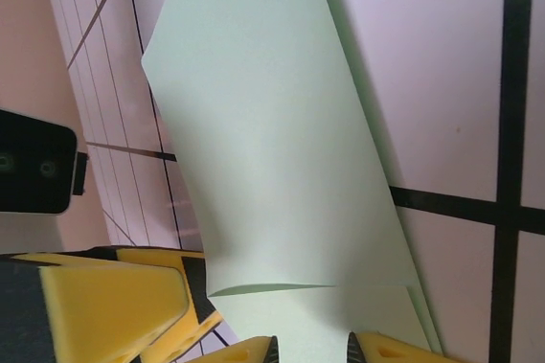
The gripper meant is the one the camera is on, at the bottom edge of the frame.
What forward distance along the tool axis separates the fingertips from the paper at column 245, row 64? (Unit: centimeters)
4.8 centimeters
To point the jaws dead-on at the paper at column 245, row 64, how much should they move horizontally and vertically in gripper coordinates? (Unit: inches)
left 0.8 inches, then up 2.5 inches
